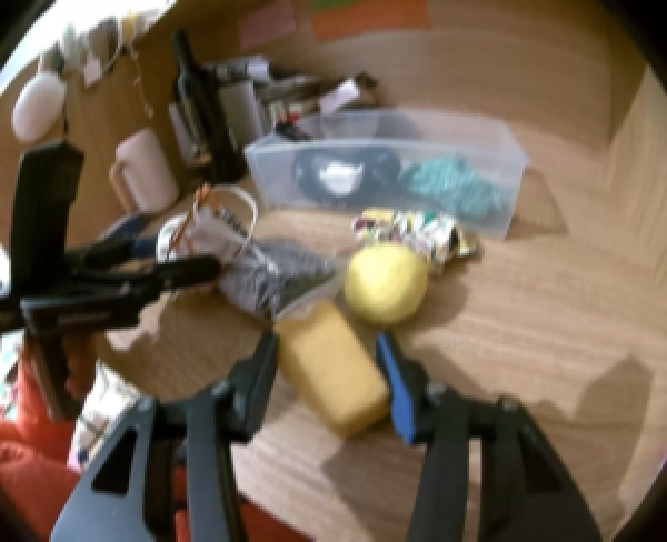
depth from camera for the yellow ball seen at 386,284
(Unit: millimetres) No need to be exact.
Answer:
126 mm from the camera.
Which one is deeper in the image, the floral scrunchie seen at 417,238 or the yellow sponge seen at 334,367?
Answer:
The floral scrunchie, by depth.
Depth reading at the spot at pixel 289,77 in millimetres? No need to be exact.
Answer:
The camera is 341 mm from the spot at pixel 289,77.
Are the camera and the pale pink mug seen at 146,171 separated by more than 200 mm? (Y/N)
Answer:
Y
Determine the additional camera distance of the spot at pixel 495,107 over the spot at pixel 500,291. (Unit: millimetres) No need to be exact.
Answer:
By about 128 mm.
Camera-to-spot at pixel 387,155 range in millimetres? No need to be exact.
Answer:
Approximately 176 mm.
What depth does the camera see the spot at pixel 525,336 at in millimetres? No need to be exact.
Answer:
117 mm, roughly.
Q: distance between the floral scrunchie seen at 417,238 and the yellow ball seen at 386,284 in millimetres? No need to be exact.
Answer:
Best guess: 54 mm.
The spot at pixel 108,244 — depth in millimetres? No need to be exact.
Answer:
Depth: 154 mm.
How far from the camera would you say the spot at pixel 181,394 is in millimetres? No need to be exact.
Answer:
Somewhere near 130 mm.
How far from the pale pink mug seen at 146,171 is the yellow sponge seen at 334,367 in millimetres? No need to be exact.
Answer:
roughly 427 mm
